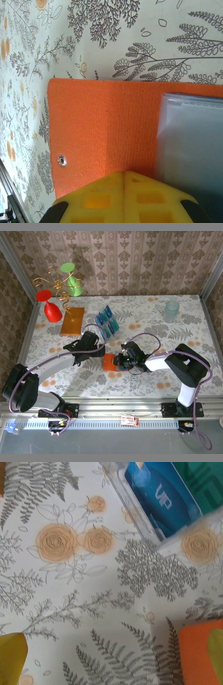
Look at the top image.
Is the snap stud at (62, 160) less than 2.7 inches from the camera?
no
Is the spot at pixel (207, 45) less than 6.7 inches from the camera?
yes
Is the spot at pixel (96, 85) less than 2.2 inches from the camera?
no
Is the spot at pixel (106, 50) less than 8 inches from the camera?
yes
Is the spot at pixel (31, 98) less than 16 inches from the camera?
yes
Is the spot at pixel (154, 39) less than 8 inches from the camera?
yes
